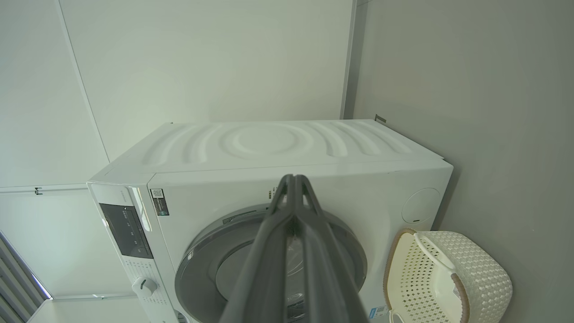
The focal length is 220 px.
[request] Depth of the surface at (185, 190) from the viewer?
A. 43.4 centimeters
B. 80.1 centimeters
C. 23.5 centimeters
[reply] A.
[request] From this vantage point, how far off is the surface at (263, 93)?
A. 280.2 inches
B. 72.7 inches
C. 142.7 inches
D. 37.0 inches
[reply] D.
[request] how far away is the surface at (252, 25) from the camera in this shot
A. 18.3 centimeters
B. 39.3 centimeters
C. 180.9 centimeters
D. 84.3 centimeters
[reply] D.
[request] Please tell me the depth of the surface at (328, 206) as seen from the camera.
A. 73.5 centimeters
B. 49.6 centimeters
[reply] B.
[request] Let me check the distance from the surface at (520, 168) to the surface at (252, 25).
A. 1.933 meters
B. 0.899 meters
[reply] B.
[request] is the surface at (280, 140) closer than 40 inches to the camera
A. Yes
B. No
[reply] A.
